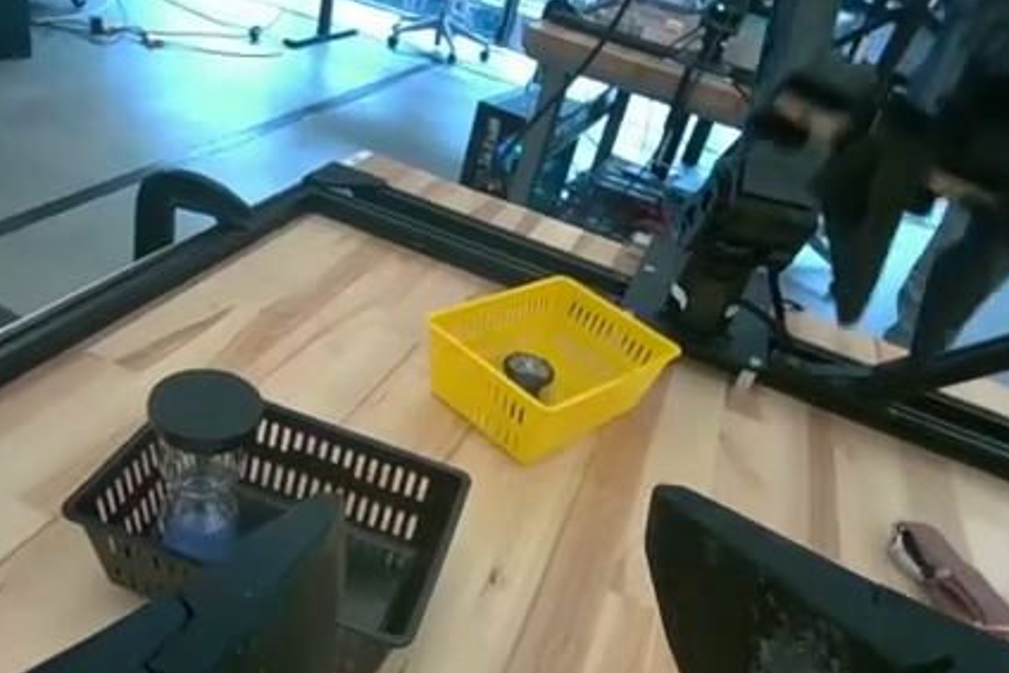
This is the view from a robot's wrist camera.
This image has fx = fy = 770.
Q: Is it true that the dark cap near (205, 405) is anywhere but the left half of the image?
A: no
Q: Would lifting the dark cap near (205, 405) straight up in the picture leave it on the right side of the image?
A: no
